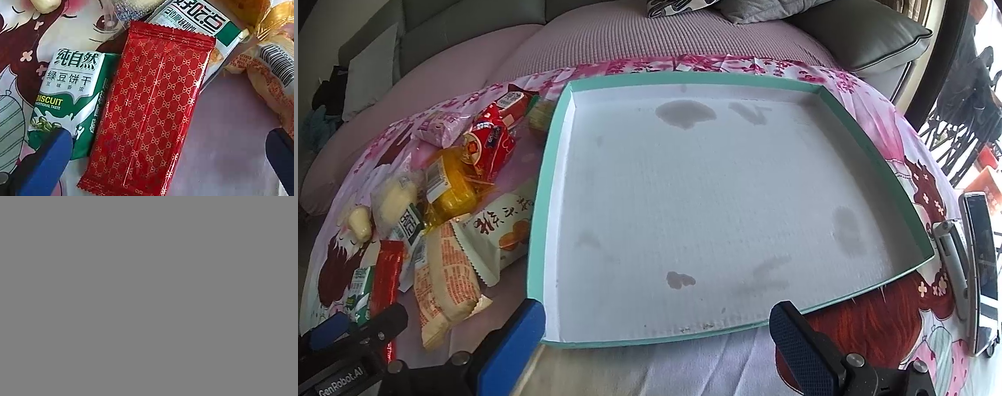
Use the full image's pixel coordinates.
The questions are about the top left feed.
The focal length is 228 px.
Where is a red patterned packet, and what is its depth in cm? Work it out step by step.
Pixel: (151, 117)
Edges: (106, 101), (188, 128)
Apparent size = √((188 − 106)² + (128 − 101)²) = 86 px
Actual size ≈ 5.4 cm
Distance from the camera = focal length × actual size ÷ apparent size = 228 × 5.4 ÷ 86 = 14.3 cm
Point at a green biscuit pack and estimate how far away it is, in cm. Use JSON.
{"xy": [73, 88], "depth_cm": 13.6}
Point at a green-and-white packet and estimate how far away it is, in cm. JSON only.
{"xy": [199, 17], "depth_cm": 16.2}
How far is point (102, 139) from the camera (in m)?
0.134
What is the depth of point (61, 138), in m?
0.093
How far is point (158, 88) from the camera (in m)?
0.139
